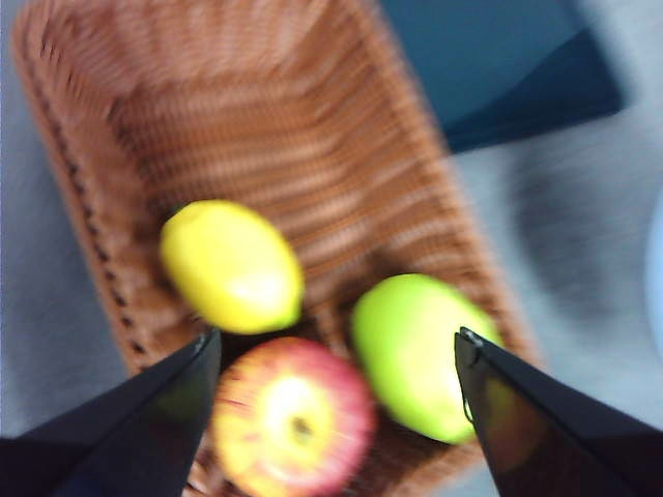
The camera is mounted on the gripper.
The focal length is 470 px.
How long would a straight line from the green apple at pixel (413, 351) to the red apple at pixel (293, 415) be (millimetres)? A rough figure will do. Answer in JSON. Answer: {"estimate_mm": 66}
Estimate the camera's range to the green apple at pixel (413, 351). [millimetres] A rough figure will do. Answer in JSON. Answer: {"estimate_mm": 231}
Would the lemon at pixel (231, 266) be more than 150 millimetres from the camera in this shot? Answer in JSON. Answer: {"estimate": true}
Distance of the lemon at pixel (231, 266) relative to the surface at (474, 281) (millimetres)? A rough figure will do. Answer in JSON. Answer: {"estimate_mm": 142}
